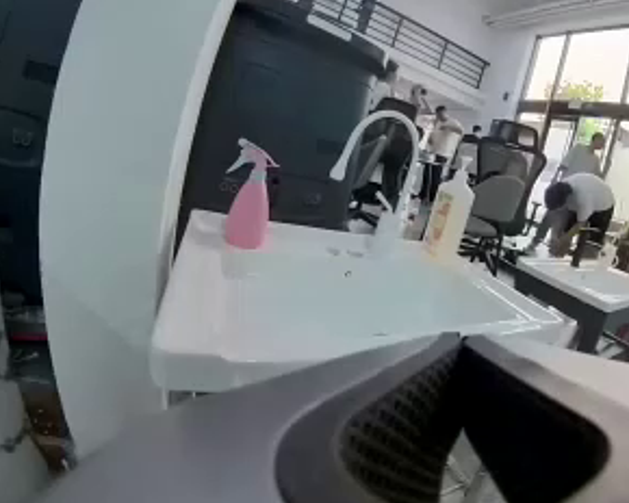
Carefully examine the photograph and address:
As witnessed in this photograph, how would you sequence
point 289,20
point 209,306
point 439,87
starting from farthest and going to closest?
point 439,87 → point 289,20 → point 209,306

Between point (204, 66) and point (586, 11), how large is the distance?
21.240 ft

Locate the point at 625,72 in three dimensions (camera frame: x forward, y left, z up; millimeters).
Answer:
(3048, -4740, 2813)

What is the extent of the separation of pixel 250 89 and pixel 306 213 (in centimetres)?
37.5

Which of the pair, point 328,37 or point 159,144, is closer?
point 159,144

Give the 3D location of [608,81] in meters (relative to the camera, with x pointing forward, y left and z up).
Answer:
(3.395, -4.657, 2.784)

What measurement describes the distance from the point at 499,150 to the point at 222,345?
7.177 feet

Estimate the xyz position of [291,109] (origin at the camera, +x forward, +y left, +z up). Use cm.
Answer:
(85.0, 7.7, 36.4)

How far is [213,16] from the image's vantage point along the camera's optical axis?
45.9 centimetres

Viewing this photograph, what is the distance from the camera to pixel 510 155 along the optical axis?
6.147 feet

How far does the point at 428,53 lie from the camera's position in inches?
207.65

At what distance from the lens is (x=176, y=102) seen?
50.6cm

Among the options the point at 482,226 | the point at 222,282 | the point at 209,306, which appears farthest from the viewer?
the point at 482,226

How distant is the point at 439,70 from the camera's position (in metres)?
5.433

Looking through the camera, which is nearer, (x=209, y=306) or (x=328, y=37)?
(x=209, y=306)

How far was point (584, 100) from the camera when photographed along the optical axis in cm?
389.6

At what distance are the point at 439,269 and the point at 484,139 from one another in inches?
66.55

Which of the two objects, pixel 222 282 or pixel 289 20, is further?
pixel 289 20

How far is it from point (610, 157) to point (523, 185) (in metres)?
3.855

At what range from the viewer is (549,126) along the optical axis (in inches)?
182.89

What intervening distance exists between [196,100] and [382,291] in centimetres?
58.5

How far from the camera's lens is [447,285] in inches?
32.90

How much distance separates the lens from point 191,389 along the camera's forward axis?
1.318ft
